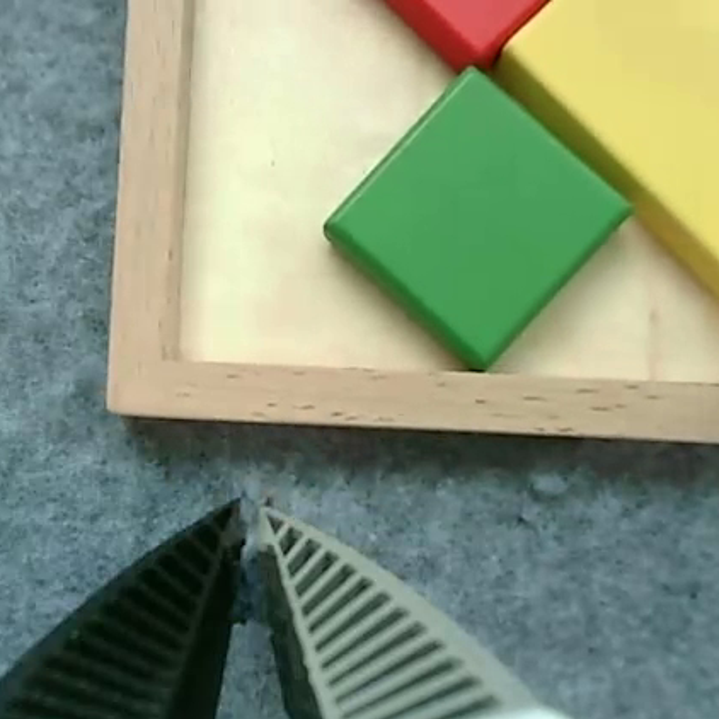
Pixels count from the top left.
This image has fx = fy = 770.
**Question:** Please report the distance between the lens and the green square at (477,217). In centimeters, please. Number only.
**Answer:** 12.0

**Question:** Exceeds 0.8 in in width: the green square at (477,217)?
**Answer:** Yes.

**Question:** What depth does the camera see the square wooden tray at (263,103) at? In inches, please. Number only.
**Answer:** 5.2

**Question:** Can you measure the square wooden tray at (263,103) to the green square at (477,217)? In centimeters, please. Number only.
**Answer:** 4.3

